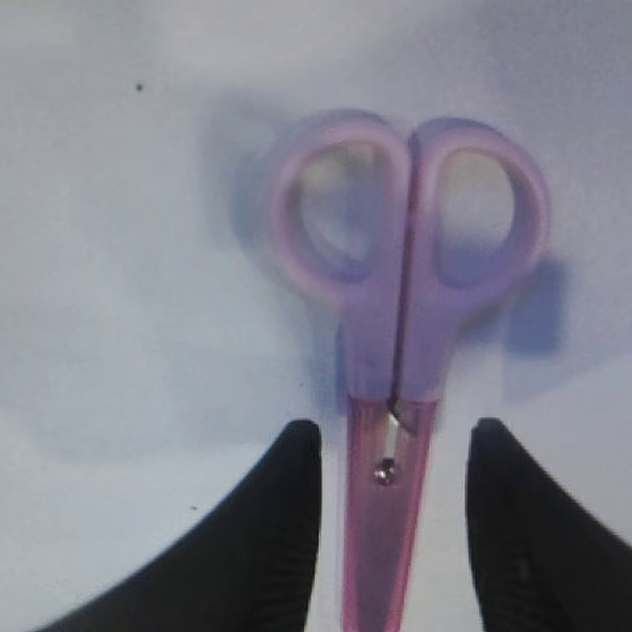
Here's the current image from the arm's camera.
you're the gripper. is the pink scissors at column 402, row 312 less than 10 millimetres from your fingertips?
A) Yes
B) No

B

